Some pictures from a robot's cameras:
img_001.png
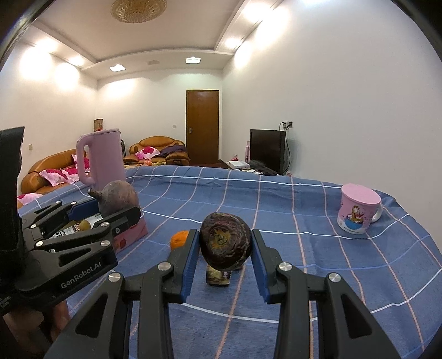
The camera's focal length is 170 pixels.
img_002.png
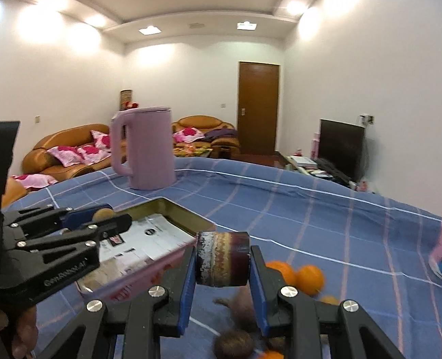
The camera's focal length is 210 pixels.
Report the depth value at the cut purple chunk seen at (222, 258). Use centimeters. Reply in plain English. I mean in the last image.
The cut purple chunk seen at (222, 258) appears at a camera distance of 10.2 cm.
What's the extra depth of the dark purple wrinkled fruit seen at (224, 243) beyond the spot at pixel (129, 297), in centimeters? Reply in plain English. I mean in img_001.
The range offset of the dark purple wrinkled fruit seen at (224, 243) beyond the spot at pixel (129, 297) is 4.7 cm.
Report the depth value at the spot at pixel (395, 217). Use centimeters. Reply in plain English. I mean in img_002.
The distance between the lens and the spot at pixel (395, 217) is 31.2 cm.
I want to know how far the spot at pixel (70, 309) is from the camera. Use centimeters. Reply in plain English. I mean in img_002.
The distance from the camera to the spot at pixel (70, 309) is 16.0 cm.
